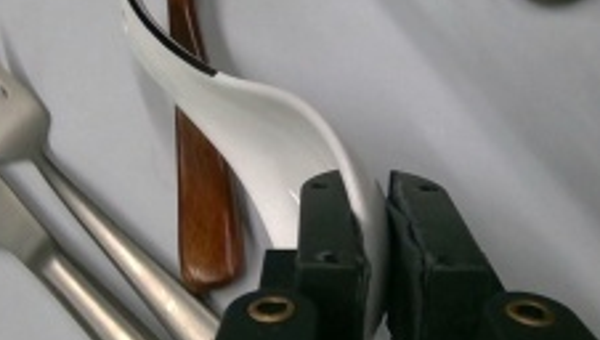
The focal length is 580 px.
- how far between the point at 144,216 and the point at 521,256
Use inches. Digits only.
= 3.8
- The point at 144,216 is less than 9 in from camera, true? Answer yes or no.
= Yes
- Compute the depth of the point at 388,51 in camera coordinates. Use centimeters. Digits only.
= 15.9
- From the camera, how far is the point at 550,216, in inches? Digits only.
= 5.0
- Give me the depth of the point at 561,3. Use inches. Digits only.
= 5.8
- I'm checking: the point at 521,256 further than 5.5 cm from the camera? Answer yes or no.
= Yes
